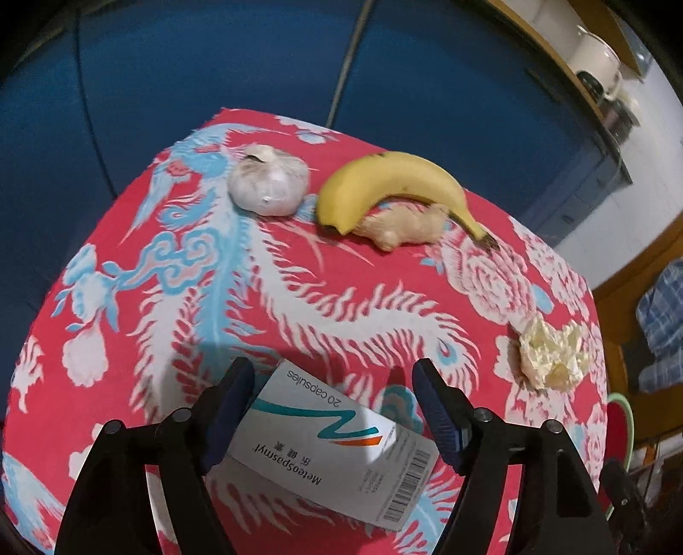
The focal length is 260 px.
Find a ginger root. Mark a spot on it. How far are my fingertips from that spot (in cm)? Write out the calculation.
Where the fingertips would meet: at (335, 360), depth ≈ 13.1 cm
Ginger root: at (399, 224), depth ≈ 16.7 cm
Forward = object depth - fingertip depth = 16.7 - 13.1 = 3.6 cm
Right of the fingertips ≈ 4.3 cm
Down from the fingertips ≈ -7.9 cm
Straight-line distance = √(forward² + right² + down²) = √(3.6² + 4.3² + (-7.9)²) = 9.7 cm
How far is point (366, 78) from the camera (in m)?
0.28
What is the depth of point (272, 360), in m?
0.13
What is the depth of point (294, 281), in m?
0.15
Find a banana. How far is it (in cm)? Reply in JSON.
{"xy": [373, 178], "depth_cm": 17.0}
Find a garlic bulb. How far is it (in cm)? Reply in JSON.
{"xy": [269, 182], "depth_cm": 14.4}
